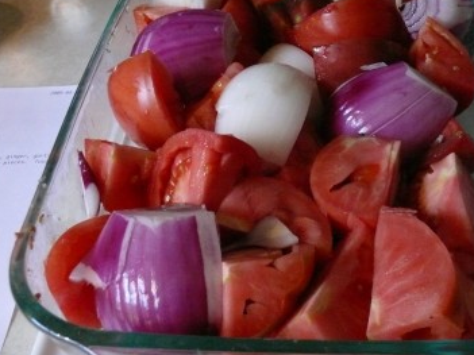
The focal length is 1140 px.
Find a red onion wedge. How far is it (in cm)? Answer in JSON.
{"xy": [157, 271], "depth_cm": 50.4}
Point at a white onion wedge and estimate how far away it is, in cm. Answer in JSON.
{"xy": [266, 108], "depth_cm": 58.9}
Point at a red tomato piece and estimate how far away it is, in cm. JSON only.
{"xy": [412, 281], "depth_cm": 50.8}
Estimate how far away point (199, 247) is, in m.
0.511
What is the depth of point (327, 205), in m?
0.556
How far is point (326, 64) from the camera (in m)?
0.640
